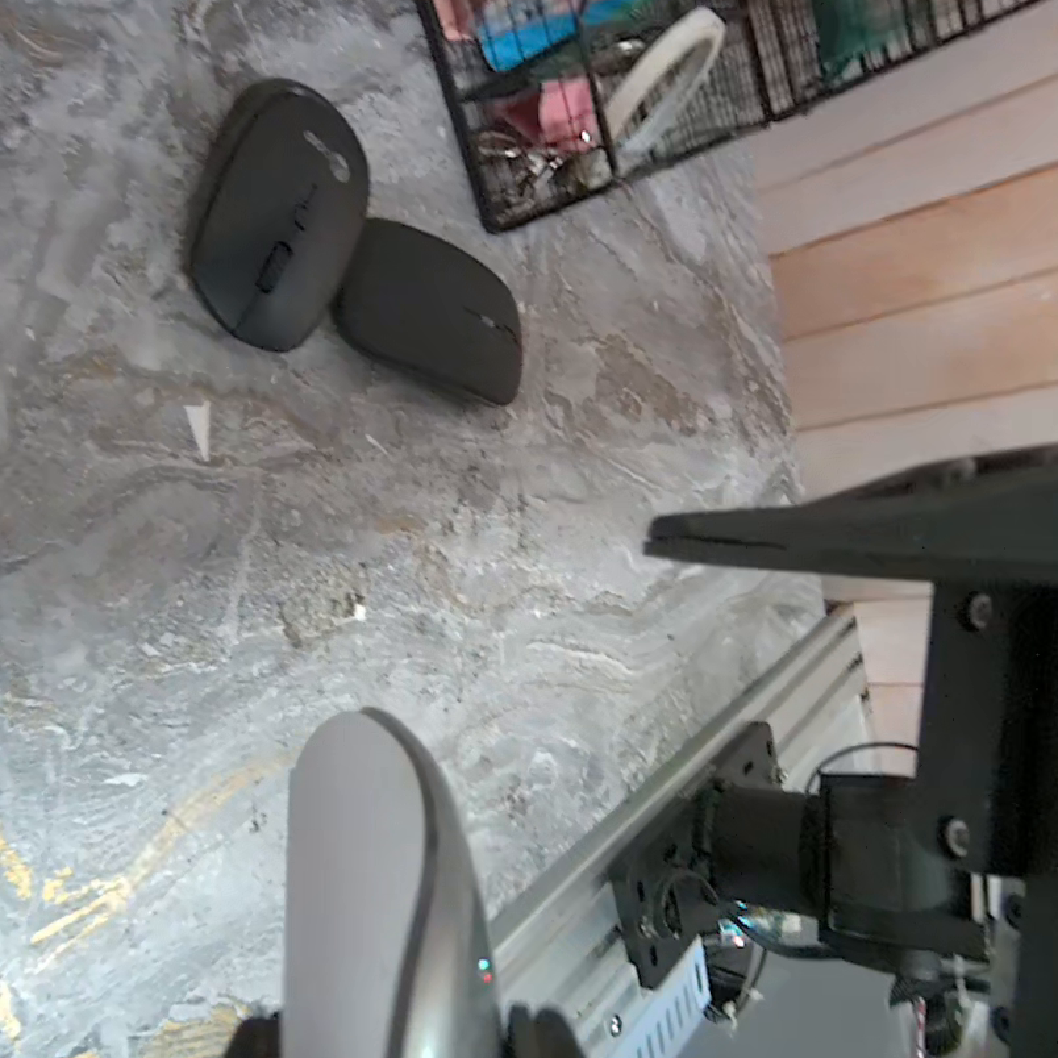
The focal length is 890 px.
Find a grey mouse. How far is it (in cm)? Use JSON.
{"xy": [284, 171], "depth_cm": 30.0}
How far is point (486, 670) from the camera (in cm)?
40.0
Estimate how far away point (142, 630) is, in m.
0.28
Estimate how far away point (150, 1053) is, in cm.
27.3
